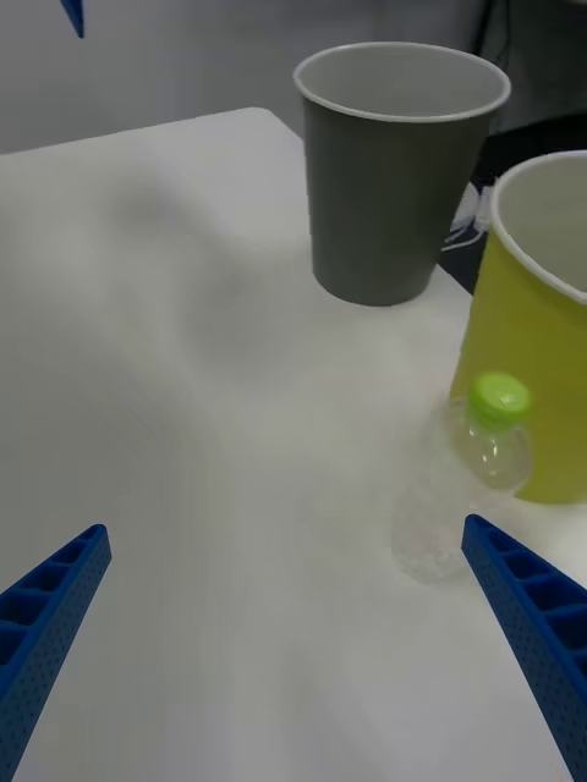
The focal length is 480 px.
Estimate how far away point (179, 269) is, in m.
0.65
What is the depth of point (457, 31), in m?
2.05
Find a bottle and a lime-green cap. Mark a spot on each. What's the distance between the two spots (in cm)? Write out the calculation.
Bottle: pixel (479, 452), depth ~ 25.7 cm
Lime-green cap: pixel (492, 400), depth ~ 24.3 cm
Difference across the image ~ 2.8 cm
Depth difference = 25.7 - 24.3 = 1.4 cm
Distance = sqrt(difference across the image**2 + depth difference**2) = sqrt(2.8**2 + 1.4**2) = 3.1 cm
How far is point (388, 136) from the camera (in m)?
0.42
